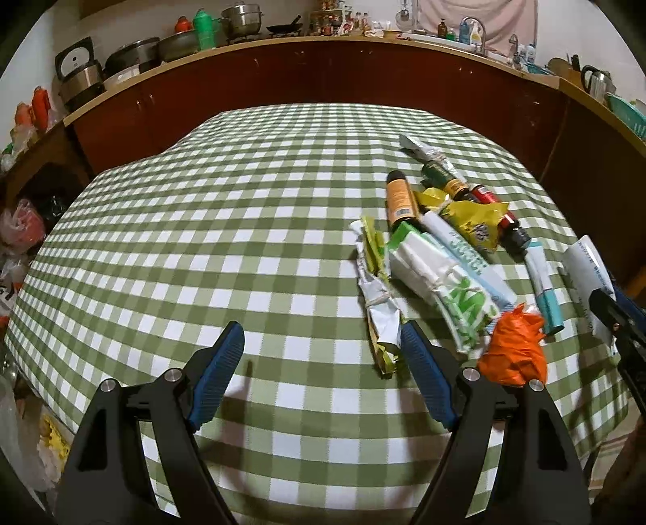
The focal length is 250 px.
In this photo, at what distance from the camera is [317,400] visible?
11.5cm

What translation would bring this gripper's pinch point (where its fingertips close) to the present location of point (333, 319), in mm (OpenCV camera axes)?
(6, -1, 14)

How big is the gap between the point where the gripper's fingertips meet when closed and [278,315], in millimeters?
33

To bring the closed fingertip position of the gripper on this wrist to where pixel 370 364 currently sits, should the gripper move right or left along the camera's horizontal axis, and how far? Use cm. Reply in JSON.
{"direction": "right", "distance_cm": 2.6}

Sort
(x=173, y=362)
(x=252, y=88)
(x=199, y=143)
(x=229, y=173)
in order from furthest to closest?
1. (x=252, y=88)
2. (x=199, y=143)
3. (x=229, y=173)
4. (x=173, y=362)

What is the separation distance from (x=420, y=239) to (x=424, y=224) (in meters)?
0.038

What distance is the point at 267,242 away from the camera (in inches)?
7.32

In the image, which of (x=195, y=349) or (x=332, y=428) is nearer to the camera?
(x=332, y=428)

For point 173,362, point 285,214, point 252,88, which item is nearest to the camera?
point 173,362

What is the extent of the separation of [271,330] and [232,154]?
0.253 metres

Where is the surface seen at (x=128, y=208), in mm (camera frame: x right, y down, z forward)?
(-246, -67, 239)

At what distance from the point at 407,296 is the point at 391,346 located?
0.042m

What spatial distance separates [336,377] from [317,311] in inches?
1.65

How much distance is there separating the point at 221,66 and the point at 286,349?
142.6 cm

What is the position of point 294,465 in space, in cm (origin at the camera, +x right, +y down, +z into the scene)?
(-1.4, 10.1, 9.3)

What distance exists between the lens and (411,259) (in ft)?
0.453

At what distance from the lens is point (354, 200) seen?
0.699 ft

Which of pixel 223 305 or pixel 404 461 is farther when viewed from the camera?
pixel 223 305

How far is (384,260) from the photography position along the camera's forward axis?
14.7 centimetres

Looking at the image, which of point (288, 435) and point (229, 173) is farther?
point (229, 173)

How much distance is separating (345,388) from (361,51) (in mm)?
1998

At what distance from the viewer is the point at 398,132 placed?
0.324 meters

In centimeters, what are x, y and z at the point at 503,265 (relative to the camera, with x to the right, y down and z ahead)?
(14.2, 0.3, 16.0)

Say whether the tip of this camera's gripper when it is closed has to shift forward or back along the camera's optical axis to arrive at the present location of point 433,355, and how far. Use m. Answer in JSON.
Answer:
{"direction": "back", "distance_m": 0.046}

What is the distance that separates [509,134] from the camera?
1150 mm

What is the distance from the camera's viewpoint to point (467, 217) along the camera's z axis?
0.164 meters

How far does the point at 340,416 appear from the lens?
0.109 metres
